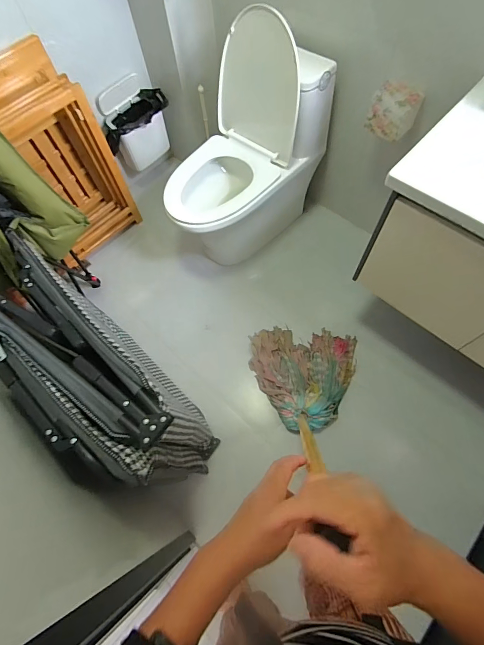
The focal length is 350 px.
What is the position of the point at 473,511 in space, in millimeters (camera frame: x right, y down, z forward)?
(753, 613, 1184)

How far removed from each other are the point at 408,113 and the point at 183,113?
106.3 centimetres

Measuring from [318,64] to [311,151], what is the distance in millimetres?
311

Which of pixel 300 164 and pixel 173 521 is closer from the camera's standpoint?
pixel 173 521

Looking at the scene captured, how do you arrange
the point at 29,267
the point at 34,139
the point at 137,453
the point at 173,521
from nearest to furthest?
the point at 137,453
the point at 29,267
the point at 173,521
the point at 34,139

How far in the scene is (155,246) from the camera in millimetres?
1759

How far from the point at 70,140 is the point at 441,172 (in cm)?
143.2

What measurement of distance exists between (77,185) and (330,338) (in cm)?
136.3

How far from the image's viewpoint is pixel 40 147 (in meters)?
1.383

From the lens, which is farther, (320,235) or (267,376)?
(320,235)

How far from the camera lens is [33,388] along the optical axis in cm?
74.3

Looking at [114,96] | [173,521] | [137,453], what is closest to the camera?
[137,453]

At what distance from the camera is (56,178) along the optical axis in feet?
4.968

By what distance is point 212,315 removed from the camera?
1575mm

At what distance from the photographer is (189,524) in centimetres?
120.4

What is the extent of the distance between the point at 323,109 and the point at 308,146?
136 millimetres

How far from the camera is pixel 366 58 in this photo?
1.223 metres

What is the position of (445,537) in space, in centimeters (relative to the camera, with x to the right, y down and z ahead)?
(66.8, 70.4, 119.7)

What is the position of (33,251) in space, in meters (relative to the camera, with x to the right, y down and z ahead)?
(-0.550, -0.189, 0.889)

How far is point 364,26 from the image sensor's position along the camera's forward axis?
1.165 m

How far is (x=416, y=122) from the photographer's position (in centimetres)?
115.2

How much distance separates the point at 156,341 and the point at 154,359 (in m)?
0.093

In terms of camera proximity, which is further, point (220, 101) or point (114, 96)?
point (114, 96)
